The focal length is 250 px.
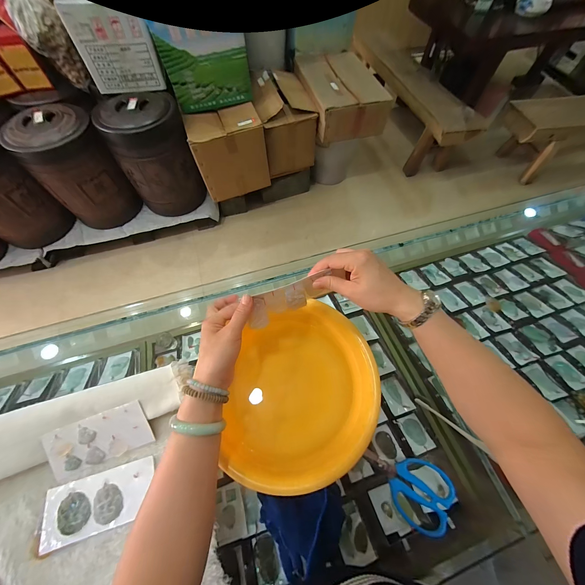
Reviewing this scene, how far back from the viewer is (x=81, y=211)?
142.7cm

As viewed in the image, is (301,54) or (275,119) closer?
(275,119)

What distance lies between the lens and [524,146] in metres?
1.825

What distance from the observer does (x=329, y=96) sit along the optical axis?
1367 millimetres

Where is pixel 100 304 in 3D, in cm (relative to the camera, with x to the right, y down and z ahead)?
(-118.4, 7.2, 154.7)

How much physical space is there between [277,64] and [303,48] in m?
0.178

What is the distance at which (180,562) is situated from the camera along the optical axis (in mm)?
242

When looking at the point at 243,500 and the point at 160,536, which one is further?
the point at 243,500

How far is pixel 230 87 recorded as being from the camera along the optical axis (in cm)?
128.7

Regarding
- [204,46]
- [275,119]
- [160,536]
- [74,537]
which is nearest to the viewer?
[160,536]

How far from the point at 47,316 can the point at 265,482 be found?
180.0 cm

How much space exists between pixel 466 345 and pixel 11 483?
68.7cm

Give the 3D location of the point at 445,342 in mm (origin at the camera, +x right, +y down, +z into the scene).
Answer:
(181, 60, 297)

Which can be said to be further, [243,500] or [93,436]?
[243,500]

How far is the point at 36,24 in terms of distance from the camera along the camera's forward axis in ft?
3.504

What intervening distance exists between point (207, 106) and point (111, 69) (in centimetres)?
42.8

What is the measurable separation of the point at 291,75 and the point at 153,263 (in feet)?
4.635

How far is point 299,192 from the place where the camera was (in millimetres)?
1896

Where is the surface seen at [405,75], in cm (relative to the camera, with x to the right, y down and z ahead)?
(81.6, -157.3, 181.4)

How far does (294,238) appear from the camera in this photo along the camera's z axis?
5.651 feet

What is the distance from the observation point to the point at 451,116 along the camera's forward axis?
1523 millimetres

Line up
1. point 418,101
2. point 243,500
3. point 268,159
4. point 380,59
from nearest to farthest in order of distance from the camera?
point 243,500 → point 268,159 → point 418,101 → point 380,59

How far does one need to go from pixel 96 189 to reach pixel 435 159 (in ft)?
7.571
